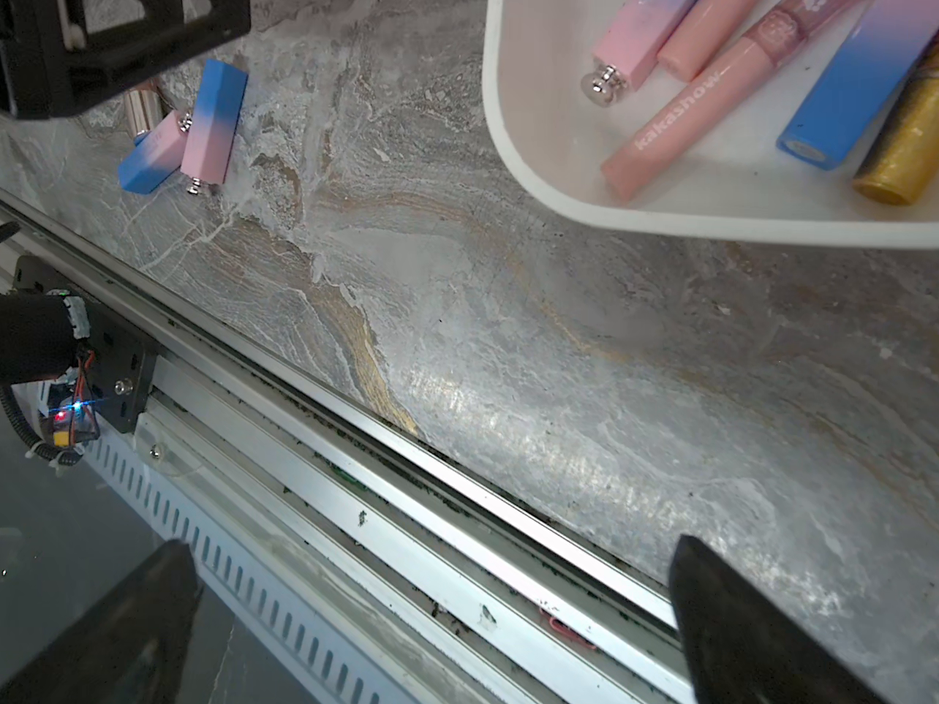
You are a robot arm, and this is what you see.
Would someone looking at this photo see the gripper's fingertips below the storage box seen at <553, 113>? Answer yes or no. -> Yes
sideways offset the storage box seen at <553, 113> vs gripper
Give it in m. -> Right: 0.047 meters
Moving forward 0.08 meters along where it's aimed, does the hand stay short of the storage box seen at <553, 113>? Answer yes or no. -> Yes
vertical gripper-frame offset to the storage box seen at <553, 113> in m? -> Up: 0.056 meters
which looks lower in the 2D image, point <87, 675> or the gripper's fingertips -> Point <87, 675>
